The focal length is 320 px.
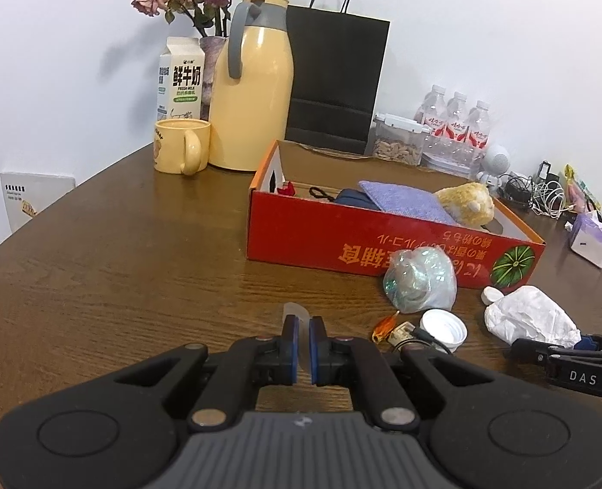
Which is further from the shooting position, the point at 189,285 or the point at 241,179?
the point at 241,179

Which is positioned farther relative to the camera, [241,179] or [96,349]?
[241,179]

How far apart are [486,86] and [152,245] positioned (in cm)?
81.4

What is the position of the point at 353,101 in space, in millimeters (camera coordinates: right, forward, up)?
(105, 595, 287)

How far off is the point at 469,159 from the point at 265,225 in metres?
0.639

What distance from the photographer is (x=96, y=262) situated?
0.853 ft

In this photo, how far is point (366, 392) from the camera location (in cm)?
6.9

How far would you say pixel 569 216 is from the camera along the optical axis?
67.7 cm

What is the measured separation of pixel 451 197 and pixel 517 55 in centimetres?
61.8

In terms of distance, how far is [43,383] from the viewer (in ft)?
0.470

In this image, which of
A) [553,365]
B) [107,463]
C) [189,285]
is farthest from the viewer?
[189,285]

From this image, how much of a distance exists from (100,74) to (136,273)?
0.740 meters

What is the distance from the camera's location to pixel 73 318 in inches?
7.77

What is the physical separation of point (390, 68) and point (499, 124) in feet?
1.087

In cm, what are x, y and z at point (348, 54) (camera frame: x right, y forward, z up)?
(9.3, 55.0, 37.4)

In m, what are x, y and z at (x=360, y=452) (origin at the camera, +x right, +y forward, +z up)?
(0.011, 0.049, -0.038)

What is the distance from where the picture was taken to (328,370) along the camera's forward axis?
0.095 m

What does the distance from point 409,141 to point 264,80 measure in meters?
0.321

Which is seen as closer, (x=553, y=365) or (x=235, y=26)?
(x=553, y=365)

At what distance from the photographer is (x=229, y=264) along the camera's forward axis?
0.293m

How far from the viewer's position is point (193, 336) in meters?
0.212

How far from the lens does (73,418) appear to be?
0.048m

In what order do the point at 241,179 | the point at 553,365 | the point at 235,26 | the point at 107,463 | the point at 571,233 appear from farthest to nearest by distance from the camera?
1. the point at 571,233
2. the point at 241,179
3. the point at 235,26
4. the point at 553,365
5. the point at 107,463
